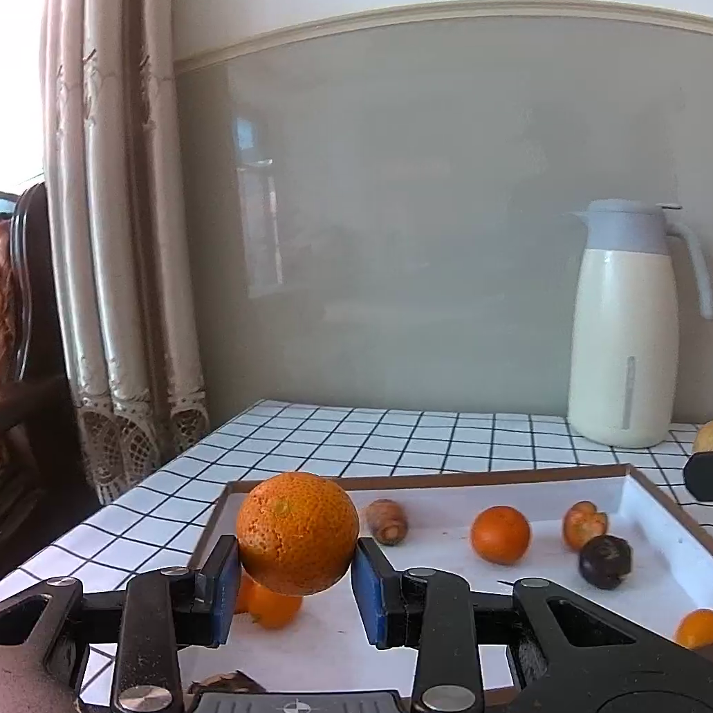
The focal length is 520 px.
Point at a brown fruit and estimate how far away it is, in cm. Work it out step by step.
Pixel: (386, 520)
Edge pixels: (379, 499), (394, 545)
Size in the image = sqrt((394 - 379)^2 + (545 - 499)^2) = 48 px
Real size ≈ 3.5 cm
Depth = focal length * real size / size in the image = 520 * 3.5 / 48 = 37.9 cm
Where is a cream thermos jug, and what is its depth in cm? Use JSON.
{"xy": [627, 328], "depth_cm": 46.0}
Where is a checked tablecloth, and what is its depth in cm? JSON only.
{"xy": [333, 439], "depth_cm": 60.1}
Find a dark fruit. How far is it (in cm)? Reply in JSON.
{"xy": [604, 560], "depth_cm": 28.7}
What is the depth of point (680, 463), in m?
0.446
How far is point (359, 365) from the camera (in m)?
0.716
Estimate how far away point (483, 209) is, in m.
0.588
